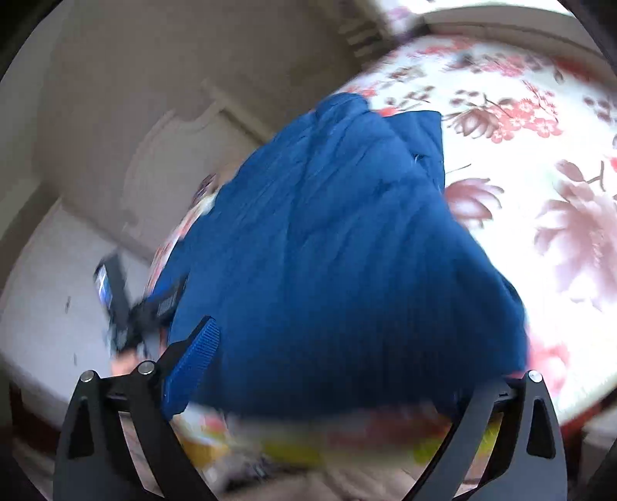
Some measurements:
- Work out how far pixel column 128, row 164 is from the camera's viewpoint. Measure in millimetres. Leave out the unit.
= 1190
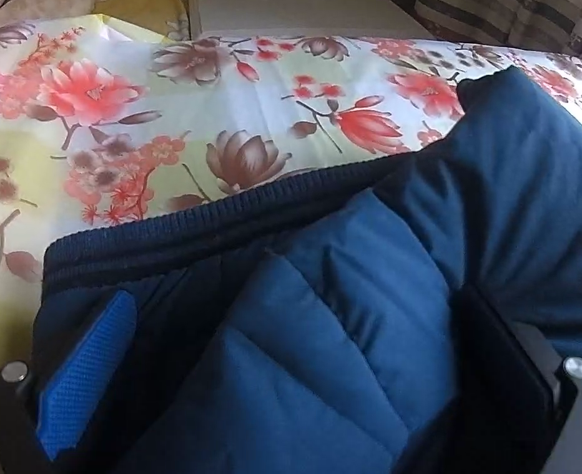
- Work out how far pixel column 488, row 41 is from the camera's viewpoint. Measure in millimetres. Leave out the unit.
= 755
